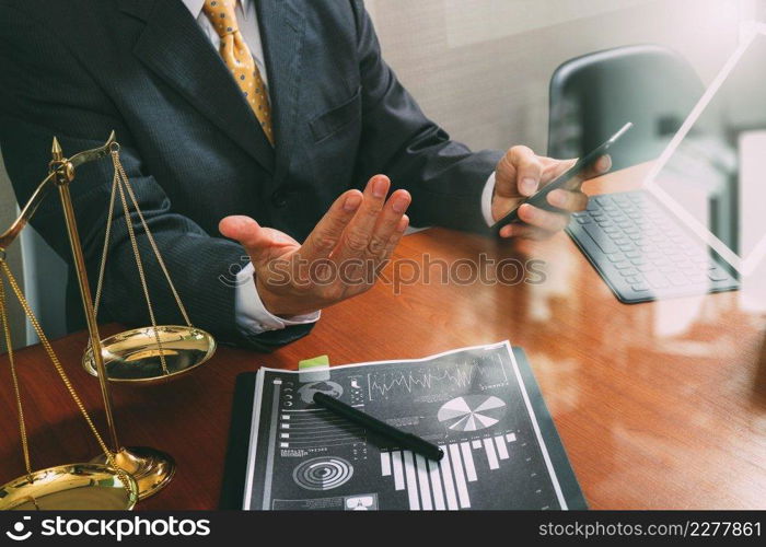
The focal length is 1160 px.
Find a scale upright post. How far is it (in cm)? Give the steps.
Pixel: (125, 458)
Edges: (53, 143), (148, 495)
Size in pixels = sqrt((148 - 53)^2 + (495 - 143)^2) = 365 px
True size ≈ 24.4 cm
Distance from the camera = focal length * true size / size in pixels = 1160 * 24.4 / 365 = 77.5 cm
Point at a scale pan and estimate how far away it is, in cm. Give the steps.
Pixel: (147, 353)
Edges: (82, 364), (215, 345)
Size in pixels = sqrt((215 - 82)^2 + (364 - 345)^2) = 134 px
True size ≈ 9.9 cm
Distance from the camera = focal length * true size / size in pixels = 1160 * 9.9 / 134 = 85.7 cm
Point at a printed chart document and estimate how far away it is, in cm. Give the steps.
Pixel: (417, 405)
Edges: (250, 441), (558, 438)
Size in pixels = sqrt((558 - 250)^2 + (441 - 438)^2) = 308 px
True size ≈ 21.2 cm
Distance from the camera = focal length * true size / size in pixels = 1160 * 21.2 / 308 = 79.8 cm
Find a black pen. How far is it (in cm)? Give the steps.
Pixel: (380, 427)
Edges: (314, 396), (443, 456)
Size in pixels = sqrt((443 - 314)^2 + (456 - 396)^2) = 142 px
True size ≈ 9.8 cm
Distance from the camera = focal length * true size / size in pixels = 1160 * 9.8 / 142 = 80.1 cm
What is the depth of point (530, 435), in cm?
79.6
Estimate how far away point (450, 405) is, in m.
0.830
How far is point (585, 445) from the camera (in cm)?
78.9
